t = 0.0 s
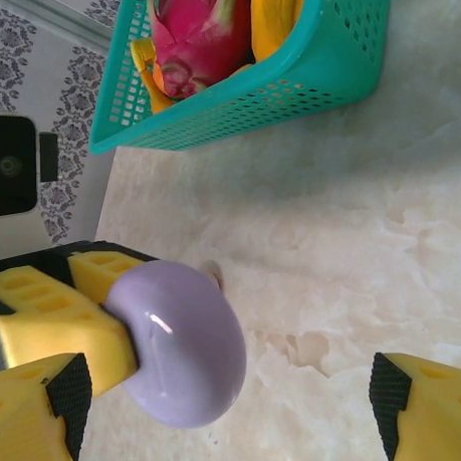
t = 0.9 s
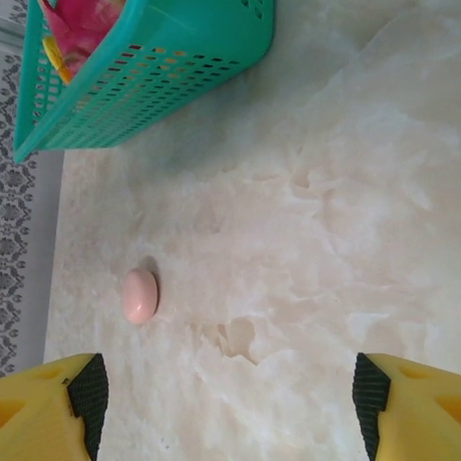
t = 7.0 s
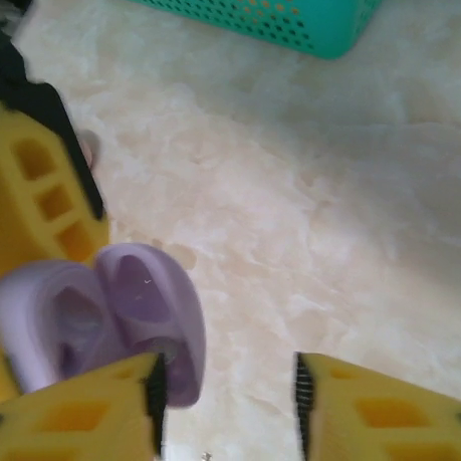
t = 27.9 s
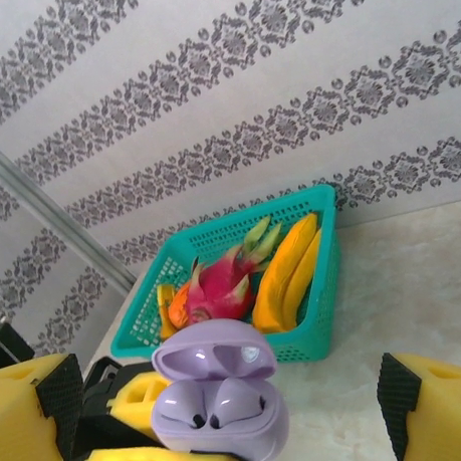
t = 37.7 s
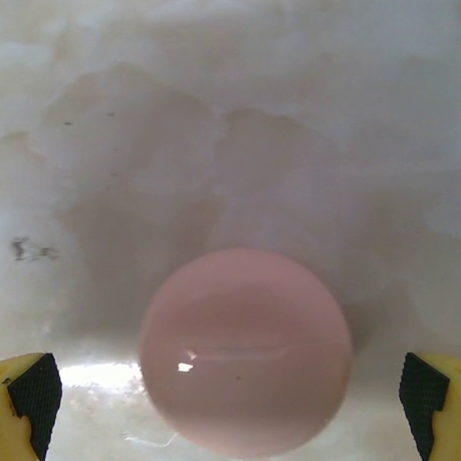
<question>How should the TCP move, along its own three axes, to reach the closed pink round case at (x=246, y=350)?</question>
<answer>right 0.3 cm, up 0.8 cm, back 0.1 cm</answer>
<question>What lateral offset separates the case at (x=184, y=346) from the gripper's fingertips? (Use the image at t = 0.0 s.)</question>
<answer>left 1.2 cm</answer>
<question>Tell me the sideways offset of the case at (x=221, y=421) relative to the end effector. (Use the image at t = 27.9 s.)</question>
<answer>left 0.3 cm</answer>
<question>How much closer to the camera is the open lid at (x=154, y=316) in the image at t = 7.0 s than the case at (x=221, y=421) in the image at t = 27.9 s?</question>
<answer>3.5 cm</answer>
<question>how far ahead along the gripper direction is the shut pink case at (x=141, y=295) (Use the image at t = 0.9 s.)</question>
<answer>20.9 cm</answer>
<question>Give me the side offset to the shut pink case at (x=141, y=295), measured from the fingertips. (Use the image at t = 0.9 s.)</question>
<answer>left 7.5 cm</answer>
